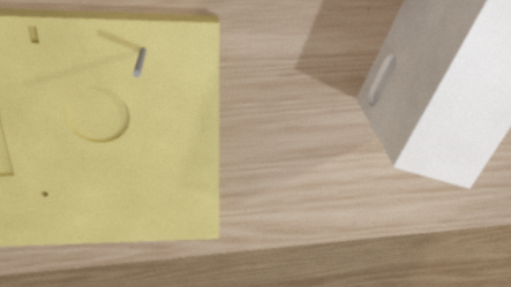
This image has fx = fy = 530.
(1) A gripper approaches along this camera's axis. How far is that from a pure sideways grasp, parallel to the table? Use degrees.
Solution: 59
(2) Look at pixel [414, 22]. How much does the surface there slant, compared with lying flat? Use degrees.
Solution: 90
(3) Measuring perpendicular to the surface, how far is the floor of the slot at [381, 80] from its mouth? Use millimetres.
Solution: 5
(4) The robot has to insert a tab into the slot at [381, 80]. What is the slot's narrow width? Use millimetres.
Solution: 23
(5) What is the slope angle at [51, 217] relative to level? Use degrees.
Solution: 0
